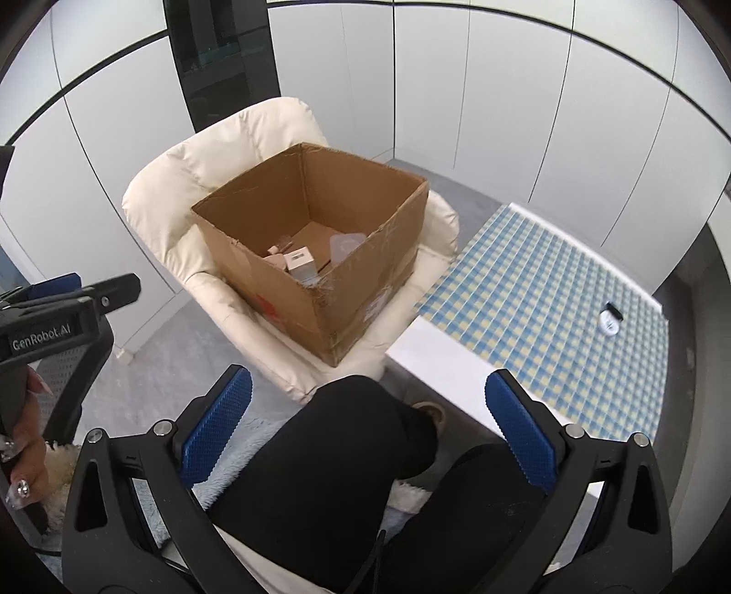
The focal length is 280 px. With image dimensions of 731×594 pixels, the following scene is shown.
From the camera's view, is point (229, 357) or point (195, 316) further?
point (195, 316)

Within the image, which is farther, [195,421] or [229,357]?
[229,357]

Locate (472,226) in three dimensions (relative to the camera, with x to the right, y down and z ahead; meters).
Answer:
(0.505, -0.306, 1.278)

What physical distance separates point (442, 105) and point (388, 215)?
1.147m

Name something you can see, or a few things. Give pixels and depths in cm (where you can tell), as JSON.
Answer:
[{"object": "blue-and-yellow checked cloth", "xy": [548, 302], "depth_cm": 47.9}, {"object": "open cardboard box", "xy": [293, 283], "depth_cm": 30.8}, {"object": "clear square lidded case", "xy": [345, 245]}, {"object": "small white carton", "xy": [299, 261], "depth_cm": 53.5}, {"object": "cream padded chair", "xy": [192, 183], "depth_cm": 47.8}]

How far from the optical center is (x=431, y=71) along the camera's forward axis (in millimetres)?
1112

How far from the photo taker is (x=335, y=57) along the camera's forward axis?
3.102 feet

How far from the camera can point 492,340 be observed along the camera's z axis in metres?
0.441

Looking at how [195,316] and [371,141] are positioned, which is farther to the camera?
[371,141]

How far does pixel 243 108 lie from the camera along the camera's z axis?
0.821 meters

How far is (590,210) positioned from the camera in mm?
1017

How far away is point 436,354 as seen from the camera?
17.04 inches

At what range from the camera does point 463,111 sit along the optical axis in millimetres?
1176

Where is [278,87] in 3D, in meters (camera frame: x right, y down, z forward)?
(-0.353, -0.802, 0.873)

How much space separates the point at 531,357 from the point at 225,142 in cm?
74.8

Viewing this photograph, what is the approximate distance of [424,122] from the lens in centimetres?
138.3

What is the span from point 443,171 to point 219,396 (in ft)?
5.601

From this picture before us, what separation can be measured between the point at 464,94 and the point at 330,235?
3.654 feet
